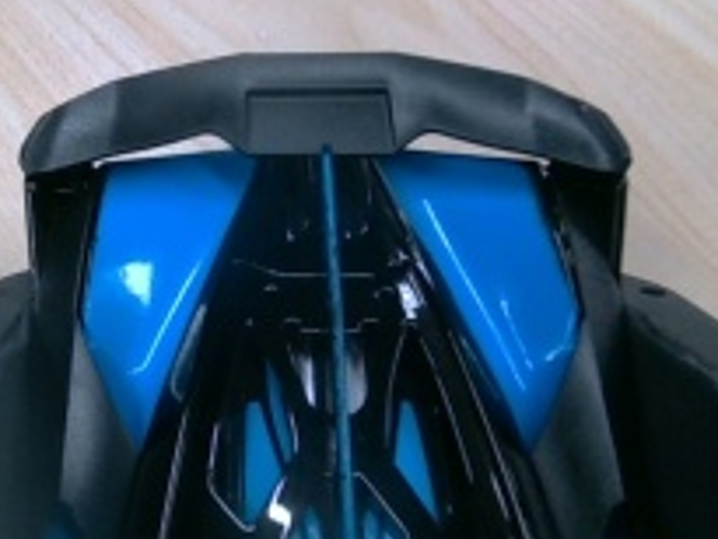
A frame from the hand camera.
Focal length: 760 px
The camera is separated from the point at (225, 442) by 6.7 centimetres.
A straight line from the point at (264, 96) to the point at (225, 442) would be 3.5 centimetres long.
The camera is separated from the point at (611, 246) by 8.1 centimetres.
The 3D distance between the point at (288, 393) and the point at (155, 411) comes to 1.2 centimetres.
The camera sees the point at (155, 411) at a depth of 6.7 centimetres.
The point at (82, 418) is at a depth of 6.6 centimetres.
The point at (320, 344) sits 7.1 centimetres from the camera.
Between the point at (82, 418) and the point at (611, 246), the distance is 5.5 centimetres.
